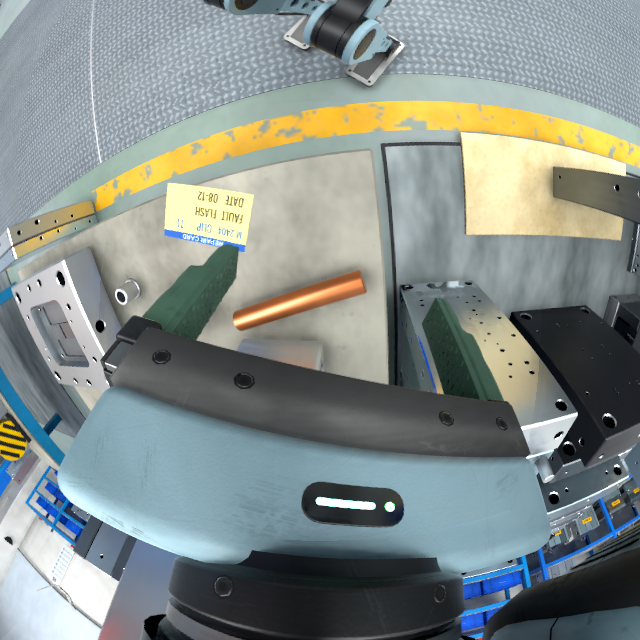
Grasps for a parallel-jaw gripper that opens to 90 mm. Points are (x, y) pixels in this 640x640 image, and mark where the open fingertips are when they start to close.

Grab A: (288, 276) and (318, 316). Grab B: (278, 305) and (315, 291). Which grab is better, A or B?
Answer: A

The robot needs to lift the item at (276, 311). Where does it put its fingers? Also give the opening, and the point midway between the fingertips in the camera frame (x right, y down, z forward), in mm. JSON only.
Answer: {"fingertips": [[289, 281], [304, 314]], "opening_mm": 49, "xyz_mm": [-30, -28, 363]}

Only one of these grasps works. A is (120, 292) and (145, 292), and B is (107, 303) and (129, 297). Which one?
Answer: A

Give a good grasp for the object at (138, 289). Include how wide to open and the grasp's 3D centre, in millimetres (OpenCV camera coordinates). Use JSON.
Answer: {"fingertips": [[126, 275], [136, 302]], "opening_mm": 48, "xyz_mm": [-306, -50, 384]}

